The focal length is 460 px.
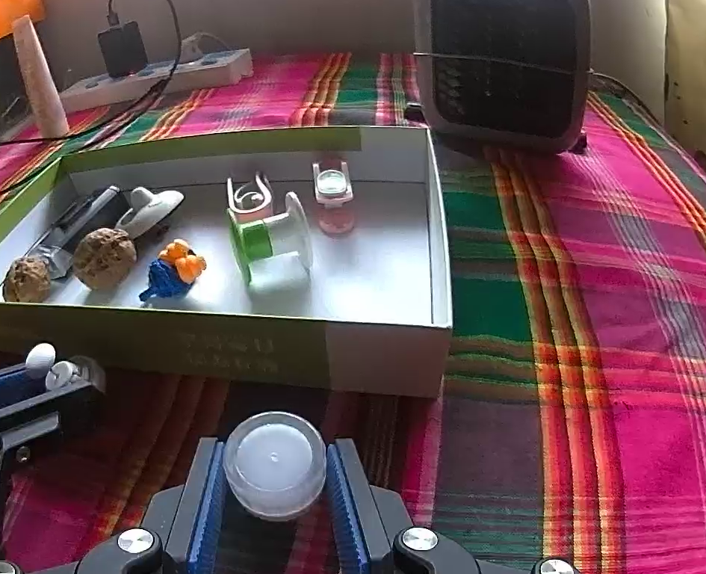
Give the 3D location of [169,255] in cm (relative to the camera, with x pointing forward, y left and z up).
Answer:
(18.8, 7.9, 1.5)

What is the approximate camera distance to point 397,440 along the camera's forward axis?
0.143 m

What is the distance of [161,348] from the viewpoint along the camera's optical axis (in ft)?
0.499

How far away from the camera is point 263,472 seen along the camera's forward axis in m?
0.107

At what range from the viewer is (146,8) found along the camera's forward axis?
52.9 centimetres

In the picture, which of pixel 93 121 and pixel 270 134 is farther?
pixel 93 121

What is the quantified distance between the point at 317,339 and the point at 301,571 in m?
0.069

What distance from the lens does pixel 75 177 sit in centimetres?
26.9

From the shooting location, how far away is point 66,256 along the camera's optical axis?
0.669ft

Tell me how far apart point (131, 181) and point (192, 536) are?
0.843 ft

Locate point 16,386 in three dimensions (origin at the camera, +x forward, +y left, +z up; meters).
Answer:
(0.125, 0.115, -0.033)

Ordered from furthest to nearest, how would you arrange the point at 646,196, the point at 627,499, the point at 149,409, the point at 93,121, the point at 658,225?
the point at 93,121
the point at 646,196
the point at 658,225
the point at 149,409
the point at 627,499

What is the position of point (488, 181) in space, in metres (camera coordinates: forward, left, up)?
(0.266, -0.083, 0.064)

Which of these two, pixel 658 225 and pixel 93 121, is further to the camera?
pixel 93 121

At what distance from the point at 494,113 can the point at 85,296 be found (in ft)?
0.875

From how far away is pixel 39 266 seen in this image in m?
0.187

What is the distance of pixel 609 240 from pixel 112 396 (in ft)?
0.838

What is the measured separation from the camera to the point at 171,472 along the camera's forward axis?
133mm

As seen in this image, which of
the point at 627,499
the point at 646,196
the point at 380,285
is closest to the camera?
the point at 627,499

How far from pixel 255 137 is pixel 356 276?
4.26 inches

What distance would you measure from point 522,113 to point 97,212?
0.267 metres

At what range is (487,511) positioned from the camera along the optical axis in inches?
4.87

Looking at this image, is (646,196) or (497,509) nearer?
(497,509)
